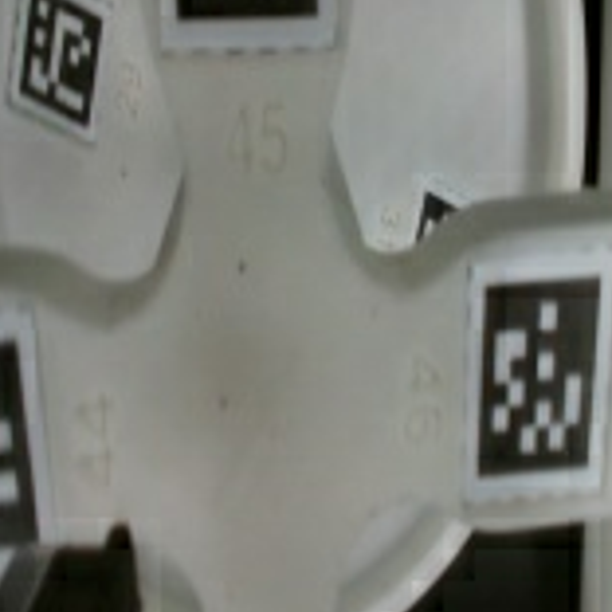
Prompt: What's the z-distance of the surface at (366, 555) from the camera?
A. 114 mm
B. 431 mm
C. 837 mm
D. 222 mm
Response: D

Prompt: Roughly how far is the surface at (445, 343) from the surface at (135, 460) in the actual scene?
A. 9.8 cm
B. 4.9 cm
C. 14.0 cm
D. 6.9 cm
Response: B

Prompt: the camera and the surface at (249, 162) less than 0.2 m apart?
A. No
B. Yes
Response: B

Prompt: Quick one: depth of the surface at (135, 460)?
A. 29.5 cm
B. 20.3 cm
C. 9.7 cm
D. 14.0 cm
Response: C

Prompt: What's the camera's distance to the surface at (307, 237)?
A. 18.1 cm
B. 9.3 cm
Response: B

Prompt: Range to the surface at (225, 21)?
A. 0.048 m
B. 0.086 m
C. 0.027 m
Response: B

